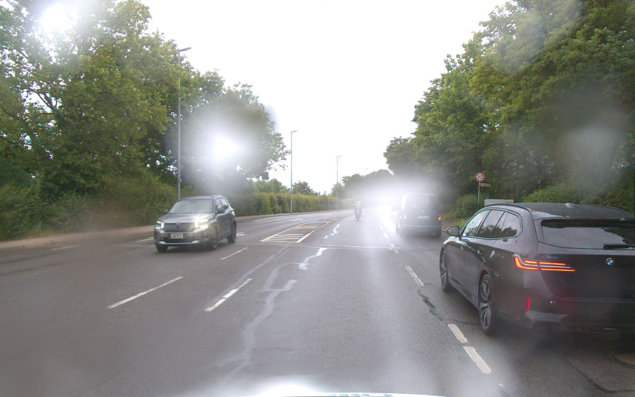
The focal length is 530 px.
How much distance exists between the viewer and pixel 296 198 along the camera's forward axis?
3079 inches

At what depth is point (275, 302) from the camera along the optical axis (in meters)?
7.95

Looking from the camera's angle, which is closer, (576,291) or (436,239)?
(576,291)

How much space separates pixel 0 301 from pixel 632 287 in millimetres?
8573

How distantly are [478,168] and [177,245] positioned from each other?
27.2 metres

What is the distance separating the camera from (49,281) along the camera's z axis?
10208 millimetres

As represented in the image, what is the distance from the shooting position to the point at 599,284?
4.95 meters

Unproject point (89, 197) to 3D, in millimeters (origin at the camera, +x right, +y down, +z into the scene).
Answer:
(-10975, 70, 25082)

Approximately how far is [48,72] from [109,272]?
700 inches

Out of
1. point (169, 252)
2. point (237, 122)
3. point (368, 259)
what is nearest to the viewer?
point (368, 259)

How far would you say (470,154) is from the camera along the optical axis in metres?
35.3

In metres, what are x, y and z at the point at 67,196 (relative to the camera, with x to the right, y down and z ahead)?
(-11.59, 0.06, 24.29)

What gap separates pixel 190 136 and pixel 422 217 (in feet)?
75.7

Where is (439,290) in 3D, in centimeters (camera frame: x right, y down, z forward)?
(201, 157, 921)

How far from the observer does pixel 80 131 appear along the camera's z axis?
2561 centimetres

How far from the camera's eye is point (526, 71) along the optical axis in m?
17.4

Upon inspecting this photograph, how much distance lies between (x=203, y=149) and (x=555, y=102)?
29.8 metres

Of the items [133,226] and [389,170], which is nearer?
[133,226]

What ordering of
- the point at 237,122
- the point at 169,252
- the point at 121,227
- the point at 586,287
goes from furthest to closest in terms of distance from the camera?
the point at 237,122, the point at 121,227, the point at 169,252, the point at 586,287

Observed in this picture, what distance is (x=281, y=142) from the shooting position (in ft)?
184

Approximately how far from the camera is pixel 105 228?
25.7 m

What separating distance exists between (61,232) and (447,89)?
30.5 m

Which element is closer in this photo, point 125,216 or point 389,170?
point 125,216
